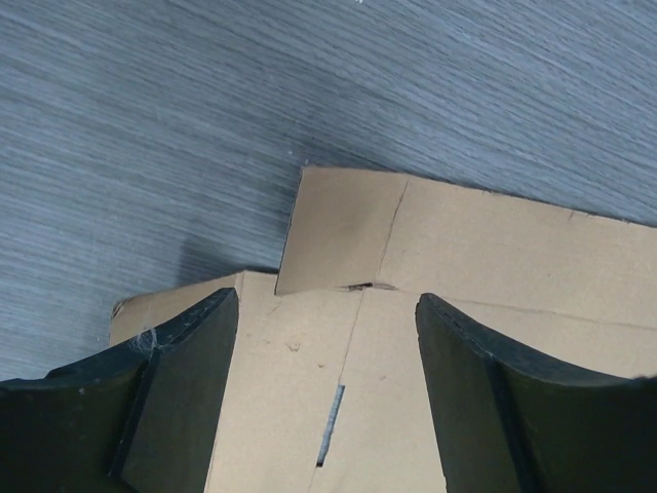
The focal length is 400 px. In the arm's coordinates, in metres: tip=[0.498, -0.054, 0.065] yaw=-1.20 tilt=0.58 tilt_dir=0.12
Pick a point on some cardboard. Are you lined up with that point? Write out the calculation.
Cardboard: at (550, 276)
Going straight down, the gripper lands at: (310, 259)
Error right in the image ≈ 0.134 m
Error up in the image ≈ -0.019 m
Image right, in the arm's axes = (cos(yaw), sin(yaw)) = (cos(-1.20), sin(-1.20)) = (0.362, -0.932)
Image up, in the arm's axes = (-sin(yaw), cos(yaw)) = (0.932, 0.362)
Move = error right * image right + error up * image up = 0.134 * (0.362, -0.932) + (-0.019) * (0.932, 0.362) = (0.031, -0.132) m
New position = tip + move = (0.498, -0.054) + (0.031, -0.132) = (0.529, -0.186) m
Distance to move = sqrt(0.031^2 + (-0.132)^2) = 0.136 m
Lined up (within 0.02 m)? 0.136 >= 0.02, so no
